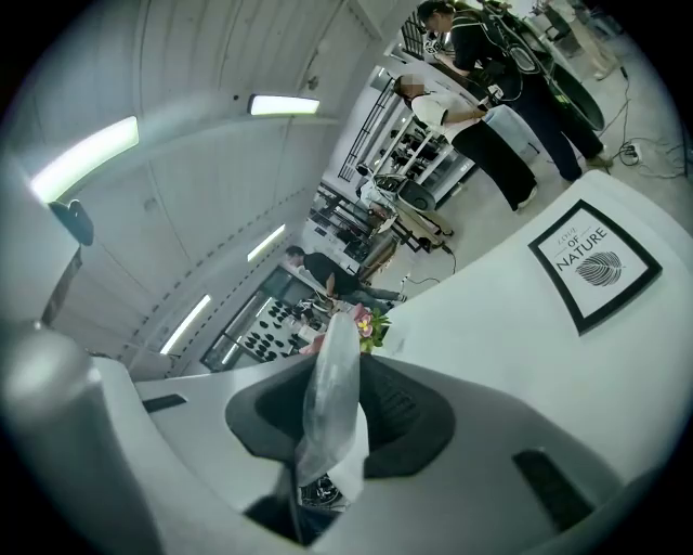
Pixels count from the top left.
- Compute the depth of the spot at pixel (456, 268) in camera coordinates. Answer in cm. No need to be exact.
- Close to 181cm.
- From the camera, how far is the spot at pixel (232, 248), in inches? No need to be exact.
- Approximately 111in.
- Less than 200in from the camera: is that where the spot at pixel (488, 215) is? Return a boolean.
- True
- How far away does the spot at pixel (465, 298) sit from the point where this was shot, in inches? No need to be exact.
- I'd estimate 15in.
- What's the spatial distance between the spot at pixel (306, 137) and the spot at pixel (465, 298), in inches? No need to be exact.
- Just about 130in.
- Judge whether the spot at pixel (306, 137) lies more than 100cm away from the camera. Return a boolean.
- True
